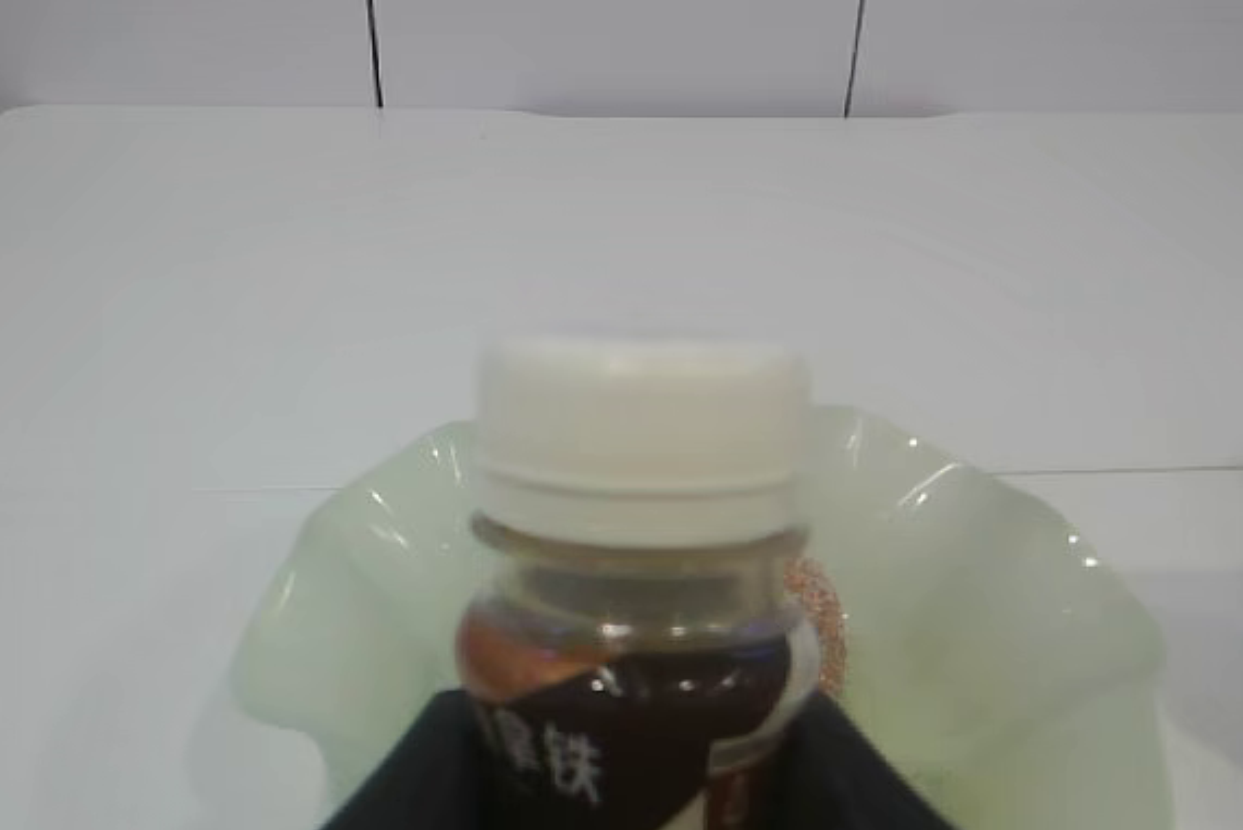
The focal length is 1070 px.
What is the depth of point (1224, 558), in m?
0.382
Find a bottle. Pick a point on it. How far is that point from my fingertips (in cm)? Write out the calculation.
Where the fingertips would meet: pixel (631, 769), depth ≈ 12.0 cm
Bottle: pixel (636, 652), depth ≈ 9.7 cm
Ahead = object depth - fingertip depth = 9.7 - 12.0 = -2.3 cm
Right of the fingertips ≈ 0.0 cm
Down from the fingertips ≈ -1.7 cm
Straight-line distance = √(ahead² + right² + down²) = √((-2.3)² + 0.0² + (-1.7)²) = 2.9 cm
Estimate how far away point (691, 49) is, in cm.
89.2
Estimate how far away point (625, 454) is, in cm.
9.7
